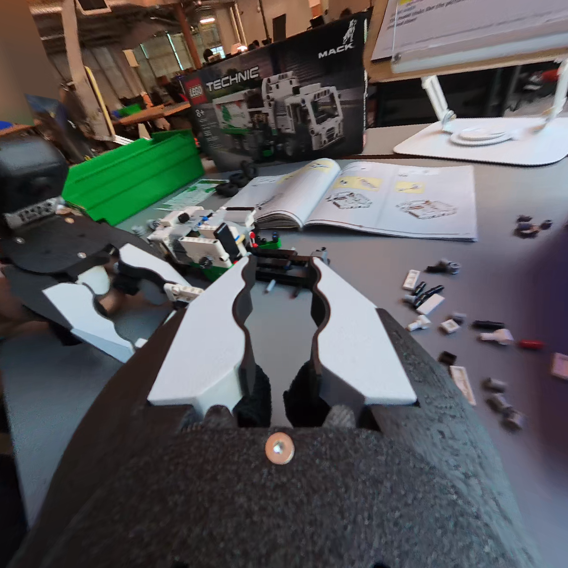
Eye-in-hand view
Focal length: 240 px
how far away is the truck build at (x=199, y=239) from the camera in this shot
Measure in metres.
0.242 metres, roughly.
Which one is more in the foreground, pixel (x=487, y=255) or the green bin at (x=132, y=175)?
It's pixel (x=487, y=255).
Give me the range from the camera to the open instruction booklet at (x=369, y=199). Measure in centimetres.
I'd say 32.1 centimetres.
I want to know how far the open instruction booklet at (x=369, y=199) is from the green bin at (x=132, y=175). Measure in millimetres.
Close to 484 millimetres.
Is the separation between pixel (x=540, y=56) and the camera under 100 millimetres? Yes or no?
no
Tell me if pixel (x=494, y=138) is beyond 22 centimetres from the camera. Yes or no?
yes
